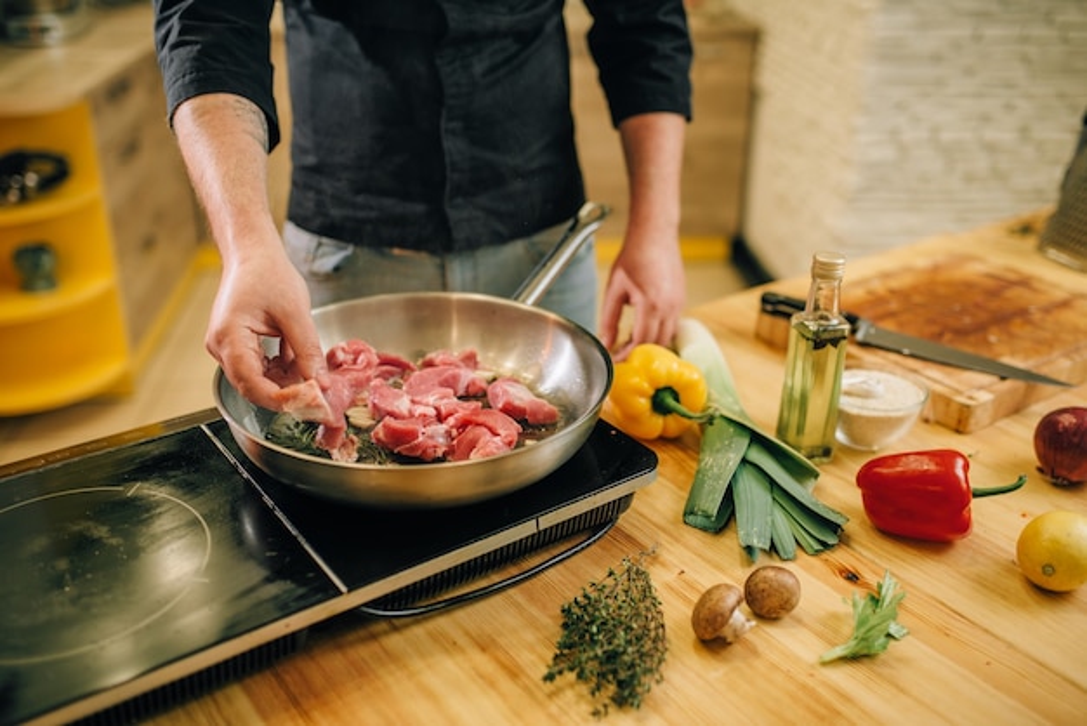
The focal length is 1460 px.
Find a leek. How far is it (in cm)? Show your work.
Location: (749, 469)
Opposite edges: (678, 327), (794, 558)
Span in the image = √((794 − 678)² + (558 − 327)²) = 258 px
Actual span ≈ 19.7 cm
Distance = focal length × actual span ÷ span in the image = 1460 × 19.7 ÷ 258 = 111.5 cm
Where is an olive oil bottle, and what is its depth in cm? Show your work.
Location: (815, 363)
Opposite edges: (804, 455), (829, 252)
Span in the image = √((829 − 804)² + (455 − 252)²) = 205 px
Actual span ≈ 16.1 cm
Distance = focal length × actual span ÷ span in the image = 1460 × 16.1 ÷ 205 = 114.7 cm
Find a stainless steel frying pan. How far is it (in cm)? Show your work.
Location: (450, 329)
Opposite edges: (252, 461), (592, 336)
Span in the image = √((592 − 252)² + (461 − 336)²) = 362 px
Actual span ≈ 29.5 cm
Distance = focal length × actual span ÷ span in the image = 1460 × 29.5 ÷ 362 = 119.0 cm
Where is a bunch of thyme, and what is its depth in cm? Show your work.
Location: (613, 638)
Opposite edges: (596, 716), (629, 558)
Span in the image = √((629 − 596)² + (716 − 558)²) = 161 px
Actual span ≈ 10.6 cm
Distance = focal length × actual span ÷ span in the image = 1460 × 10.6 ÷ 161 = 96.1 cm
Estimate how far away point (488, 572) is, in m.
1.038
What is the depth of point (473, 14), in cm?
133.4
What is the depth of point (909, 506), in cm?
108.1
